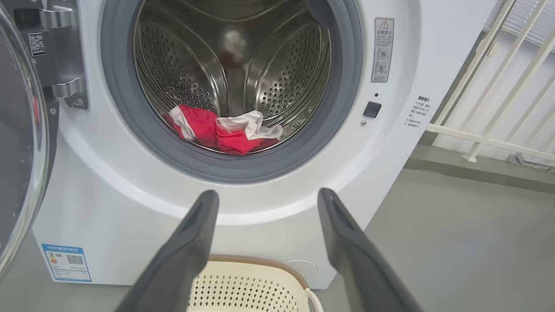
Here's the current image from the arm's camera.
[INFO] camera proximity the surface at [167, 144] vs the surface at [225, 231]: the surface at [167, 144]
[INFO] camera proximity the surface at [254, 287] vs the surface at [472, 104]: the surface at [254, 287]
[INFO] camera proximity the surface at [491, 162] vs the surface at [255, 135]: the surface at [255, 135]
